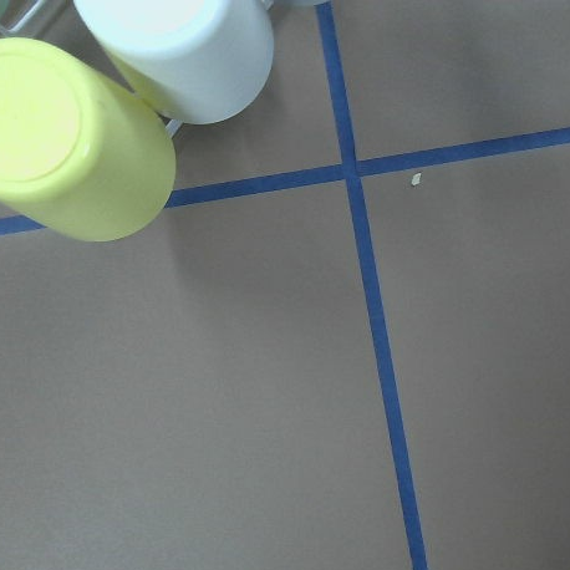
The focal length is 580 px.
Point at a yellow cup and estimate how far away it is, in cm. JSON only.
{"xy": [46, 136], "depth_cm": 19.6}
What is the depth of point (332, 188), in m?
0.362
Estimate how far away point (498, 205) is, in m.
0.368
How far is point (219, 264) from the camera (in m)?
0.360
